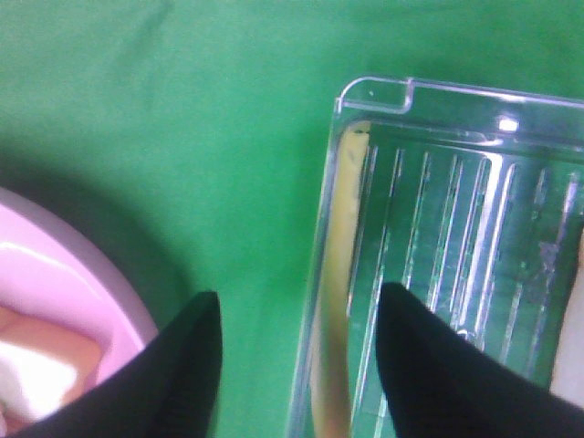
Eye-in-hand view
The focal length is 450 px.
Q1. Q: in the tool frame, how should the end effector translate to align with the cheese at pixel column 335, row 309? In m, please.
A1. right: 0.010 m, up: 0.009 m

